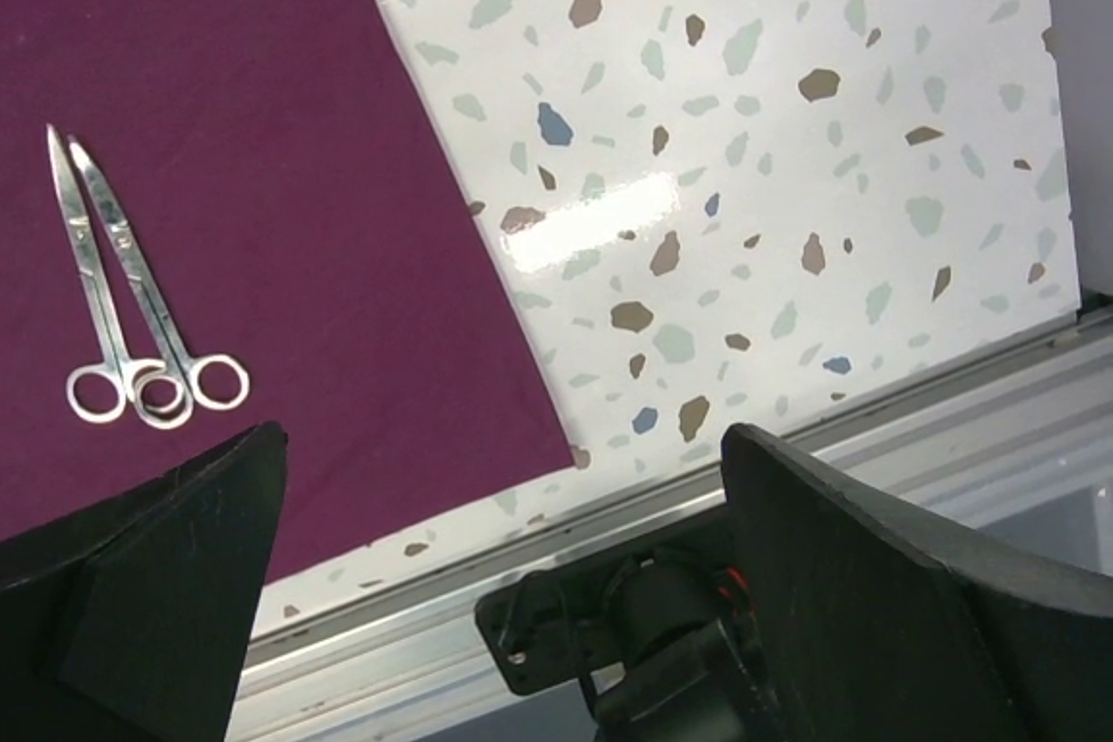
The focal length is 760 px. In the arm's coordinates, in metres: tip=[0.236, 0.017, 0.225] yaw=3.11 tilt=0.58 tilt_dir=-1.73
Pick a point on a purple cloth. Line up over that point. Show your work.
Purple cloth: pixel (188, 22)
Spot straight below the gripper: (469, 253)
Error right in the picture ≈ -0.114 m
Error up in the picture ≈ 0.098 m
Picture right, in the arm's axes = (cos(yaw), sin(yaw)) = (cos(3.11), sin(3.11)) = (-1.000, 0.032)
Picture up, in the arm's axes = (-sin(yaw), cos(yaw)) = (-0.032, -1.000)
Move = error right * picture right + error up * picture up = -0.114 * (-1.000, 0.032) + 0.098 * (-0.032, -1.000) = (0.111, -0.102) m
Goal = tip + move = (0.236, 0.017) + (0.111, -0.102) = (0.347, -0.085) m
Length of the move = sqrt(0.111^2 + (-0.102)^2) = 0.151 m
Lined up already (within 0.02 m)? 0.151 >= 0.02, so no
